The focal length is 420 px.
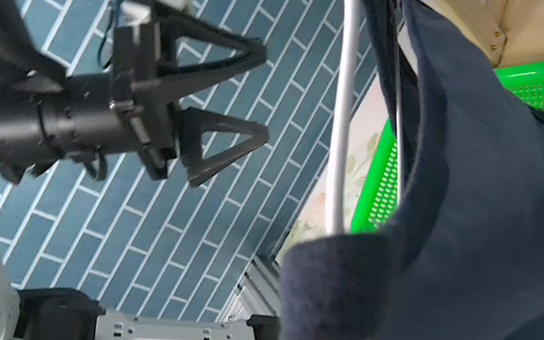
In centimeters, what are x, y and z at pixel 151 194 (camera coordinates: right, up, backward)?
(-21.3, -4.3, -76.8)

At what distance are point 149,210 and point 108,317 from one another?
0.34m

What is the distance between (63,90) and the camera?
0.29 metres

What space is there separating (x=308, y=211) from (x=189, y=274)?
265mm

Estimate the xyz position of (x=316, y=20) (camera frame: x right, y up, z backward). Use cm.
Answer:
(9.0, 26.5, -82.2)

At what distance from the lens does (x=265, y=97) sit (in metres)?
0.81

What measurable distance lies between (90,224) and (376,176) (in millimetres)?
489

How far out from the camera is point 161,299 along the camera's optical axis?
32.72 inches

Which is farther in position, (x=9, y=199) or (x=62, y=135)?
(x=9, y=199)

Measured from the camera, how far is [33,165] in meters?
0.31

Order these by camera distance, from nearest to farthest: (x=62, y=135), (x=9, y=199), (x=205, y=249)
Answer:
1. (x=62, y=135)
2. (x=9, y=199)
3. (x=205, y=249)

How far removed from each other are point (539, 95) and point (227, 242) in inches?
23.36

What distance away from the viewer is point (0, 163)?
1.016 feet

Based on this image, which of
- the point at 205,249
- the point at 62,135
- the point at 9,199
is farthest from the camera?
the point at 205,249

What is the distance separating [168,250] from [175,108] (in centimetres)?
54.7

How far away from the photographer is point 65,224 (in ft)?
2.37

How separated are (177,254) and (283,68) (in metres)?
0.39

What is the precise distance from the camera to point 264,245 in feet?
2.95

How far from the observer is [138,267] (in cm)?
79.5

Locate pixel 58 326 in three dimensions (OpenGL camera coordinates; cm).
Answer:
(-19.9, -13.8, -40.2)

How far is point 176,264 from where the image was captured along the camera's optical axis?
0.82 metres

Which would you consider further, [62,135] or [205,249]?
[205,249]
